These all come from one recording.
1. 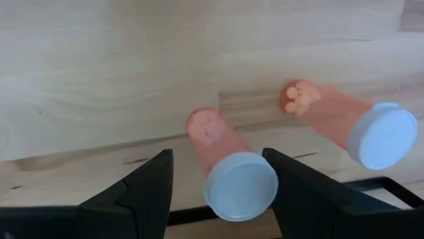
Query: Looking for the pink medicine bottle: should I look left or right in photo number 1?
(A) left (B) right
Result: B
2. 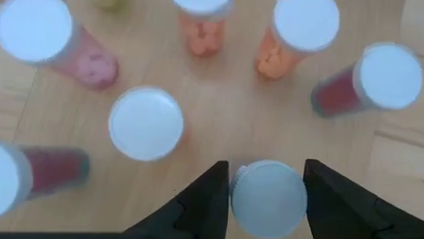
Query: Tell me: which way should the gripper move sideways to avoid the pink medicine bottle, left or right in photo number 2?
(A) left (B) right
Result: B
